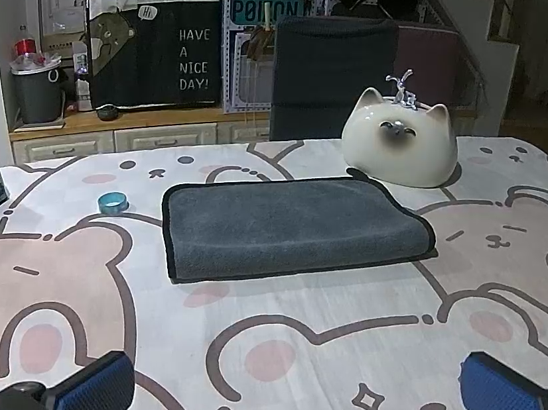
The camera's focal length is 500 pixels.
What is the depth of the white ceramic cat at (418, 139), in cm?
74.6
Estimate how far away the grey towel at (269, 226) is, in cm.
59.4
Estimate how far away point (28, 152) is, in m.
2.07
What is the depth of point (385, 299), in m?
0.51
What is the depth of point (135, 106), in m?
2.20
